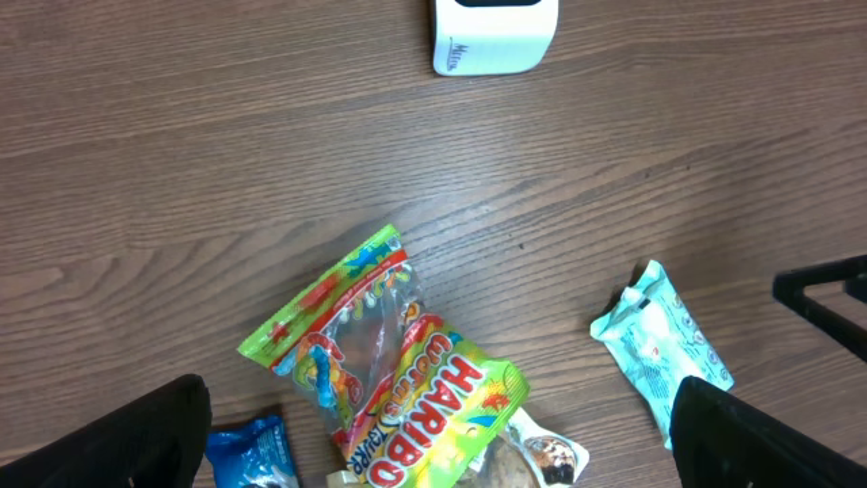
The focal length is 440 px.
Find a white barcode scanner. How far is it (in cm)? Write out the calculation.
Position in the image: (495, 33)
Opposite edges: (435, 37), (552, 37)
Size in pixels = 552 - 435 = 117 px
Real size ~ 8.6 cm
Distance from the camera = focal length * real size / size in pixels = 440 * 8.6 / 117 = 32.3 cm
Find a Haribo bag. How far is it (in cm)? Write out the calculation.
Position in the image: (416, 399)
Opposite edges: (312, 285), (468, 463)
Size in pixels = sqrt((468 - 312)**2 + (463 - 285)**2) = 237 px
Real size ~ 16.3 cm
Distance from the camera = focal length * real size / size in pixels = 440 * 16.3 / 237 = 30.3 cm
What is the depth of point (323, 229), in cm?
34.5
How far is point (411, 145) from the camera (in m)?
0.356
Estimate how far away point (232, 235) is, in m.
0.337
